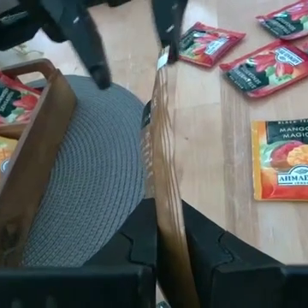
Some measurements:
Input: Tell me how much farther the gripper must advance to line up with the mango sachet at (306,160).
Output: 3.7 inches
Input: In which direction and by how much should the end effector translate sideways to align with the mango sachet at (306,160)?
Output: right: 4.6 inches
